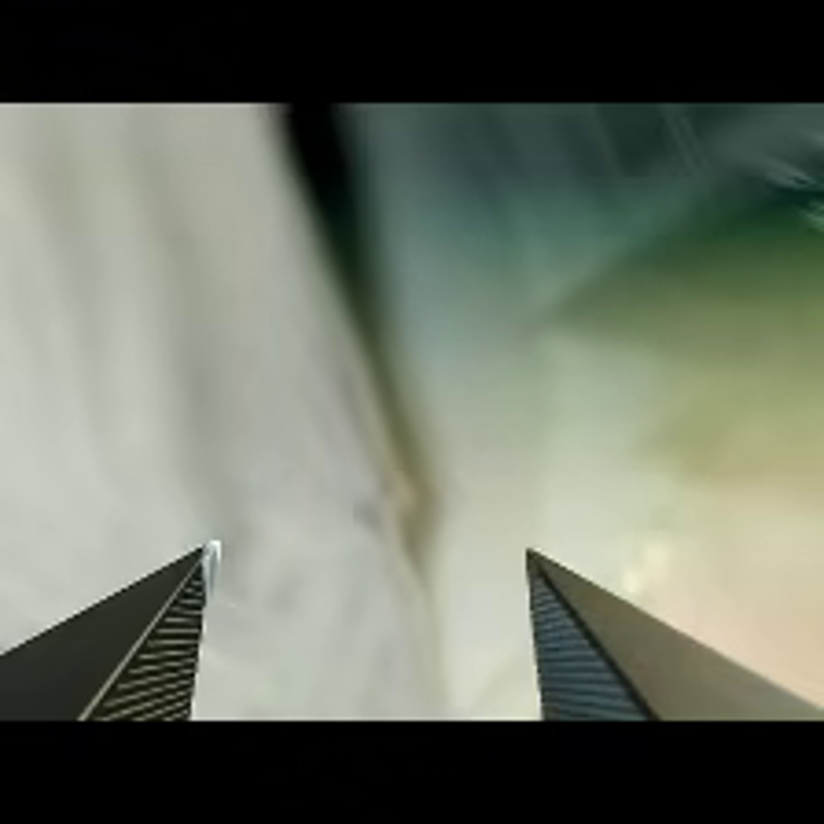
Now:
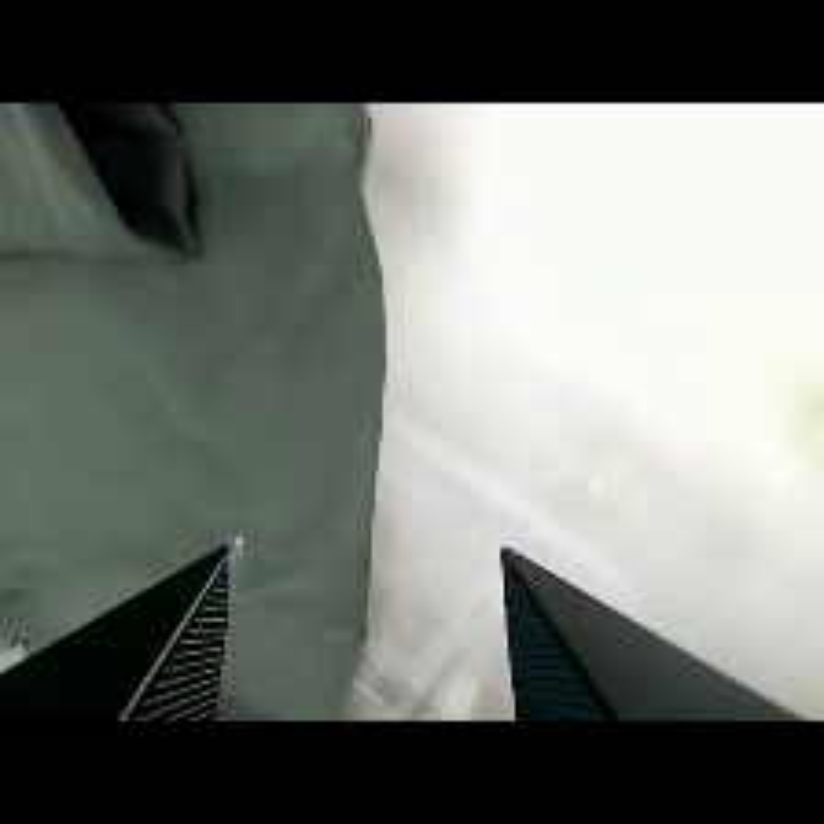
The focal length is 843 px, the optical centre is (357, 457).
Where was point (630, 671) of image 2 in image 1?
on the gripper
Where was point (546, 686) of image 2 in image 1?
on the gripper
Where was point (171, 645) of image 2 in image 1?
on the gripper
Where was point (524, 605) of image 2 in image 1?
on the gripper
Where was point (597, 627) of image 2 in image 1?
on the gripper
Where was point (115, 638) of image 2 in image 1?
on the gripper
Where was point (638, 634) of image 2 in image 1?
on the gripper
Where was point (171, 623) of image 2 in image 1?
on the gripper
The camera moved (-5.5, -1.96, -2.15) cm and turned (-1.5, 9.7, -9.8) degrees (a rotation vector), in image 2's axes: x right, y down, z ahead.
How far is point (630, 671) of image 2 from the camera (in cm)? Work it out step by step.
Match in image 1: it moves with the camera, so can't triangulate
Estimated depth ≈ 11.3 cm
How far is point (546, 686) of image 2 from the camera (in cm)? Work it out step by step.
Match in image 1: it moves with the camera, so can't triangulate
Estimated depth ≈ 13.8 cm
